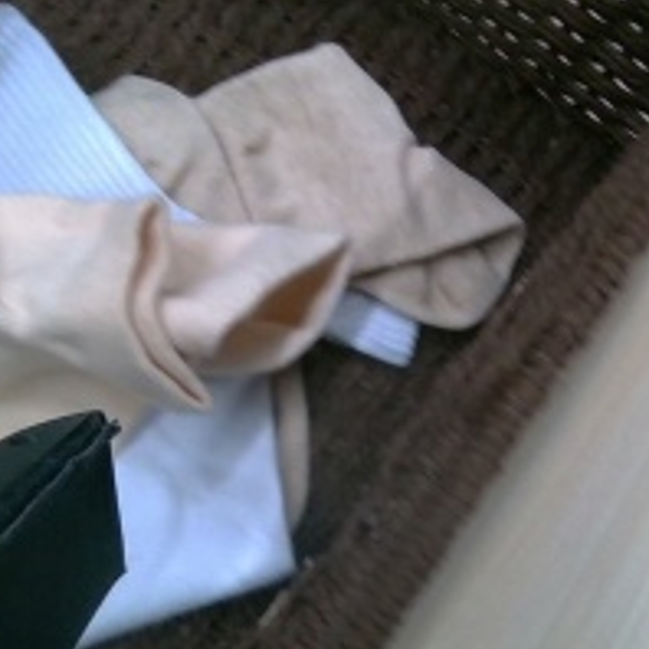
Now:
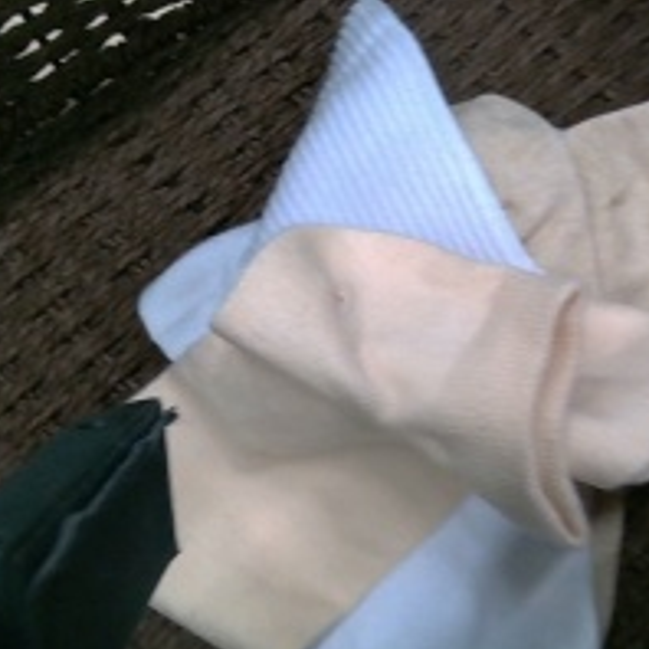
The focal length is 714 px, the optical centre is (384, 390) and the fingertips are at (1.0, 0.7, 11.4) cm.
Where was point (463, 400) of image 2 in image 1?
[71, 302]
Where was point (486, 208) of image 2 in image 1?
[127, 167]
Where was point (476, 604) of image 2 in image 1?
[173, 496]
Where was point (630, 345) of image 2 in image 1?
[241, 250]
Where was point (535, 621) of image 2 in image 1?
[227, 499]
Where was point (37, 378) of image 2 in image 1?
out of view
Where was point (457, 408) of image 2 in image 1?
[67, 309]
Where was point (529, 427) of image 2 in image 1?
[123, 311]
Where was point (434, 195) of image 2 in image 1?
[79, 162]
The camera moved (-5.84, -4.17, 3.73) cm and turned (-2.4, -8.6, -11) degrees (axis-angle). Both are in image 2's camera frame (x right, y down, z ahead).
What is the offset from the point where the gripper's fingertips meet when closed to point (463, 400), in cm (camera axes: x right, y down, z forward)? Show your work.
In image 1: (71, 302)
Lens distortion: small
Corrected for the turn = (71, 302) rotated by (2.4, 8.6, 11) degrees = (213, 231)
Parallax in x = 213 - 463 = -250 px
Pixels from centre = 213 - 384 = -171 px
Depth = (focal length * move right - pixels from centre * move ahead) / parallax = (714 * (-5.84) - (-171) * 3.73) / (-250) = (-4169.76 - (-637.83)) / (-250) = -3531.93 / (-250) = 14.1 cm
Right of the camera = (x - centre x) * depth / focal length = (463 - 384) * 14.1 / 714 = 1.6 cm
Down from the camera = (y - centre y) * depth / focal length = (400 - 390) * 14.1 / 714 = 0.2 cm
From the fingertips = (right, down, depth) - fingertips = (1.6, 0.2, 14.1) - (1.0, 0.7, 11.4) = (0.6, -0.5, 2.7) cm
Between the fingers? no
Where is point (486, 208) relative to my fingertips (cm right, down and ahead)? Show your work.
In image 1: (127, 167)
Lens distortion: small
Corrected for the turn = (127, 167) rotated by (2.4, 8.6, 11) degrees = (287, 109)
Parallax in x = 287 - 486 = -199 px
Pixels from centre = 287 - 384 = -97 px
Depth = (focal length * move right - pixels from centre * move ahead) / parallax = (714 * (-5.84) - (-97) * 3.73) / (-199) = (-4169.76 - (-361.81)) / (-199) = -3807.95 / (-199) = 19.1 cm
Right of the camera = (x - centre x) * depth / focal length = (486 - 384) * 19.1 / 714 = 2.7 cm
Down from the camera = (y - centre y) * depth / focal length = (208 - 390) * 19.1 / 714 = -4.9 cm
From the fingertips = (right, down, depth) - fingertips = (2.7, -4.9, 19.1) - (1.0, 0.7, 11.4) = (1.7, -5.6, 7.7) cm
Between the fingers? no
